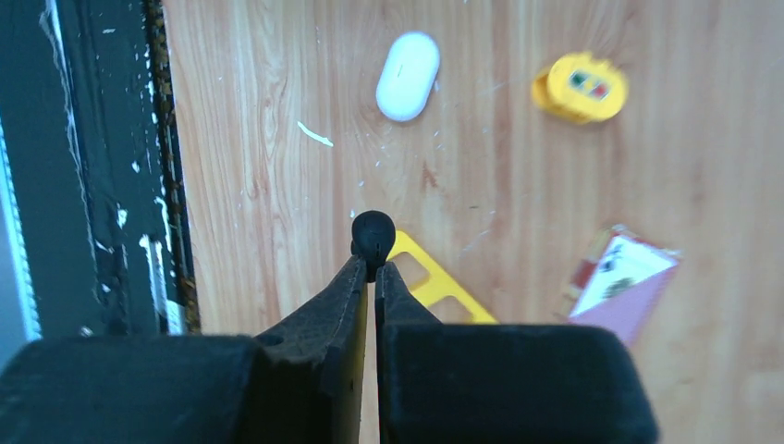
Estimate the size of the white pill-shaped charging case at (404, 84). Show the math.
Real size: about 6.8 cm
Opposite edges: (392, 119), (423, 32)
Size in the image = sqrt((423 - 392)^2 + (119 - 32)^2) = 92 px
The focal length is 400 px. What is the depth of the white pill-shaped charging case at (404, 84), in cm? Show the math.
Depth = focal length * real size / size in the image = 400 * 6.8 / 92 = 29.6 cm
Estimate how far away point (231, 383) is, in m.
0.031
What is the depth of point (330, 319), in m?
0.089
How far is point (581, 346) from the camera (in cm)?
3.3
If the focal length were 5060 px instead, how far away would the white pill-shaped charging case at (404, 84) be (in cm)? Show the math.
Depth = focal length * real size / size in the image = 5060 * 6.8 / 92 = 374.0 cm
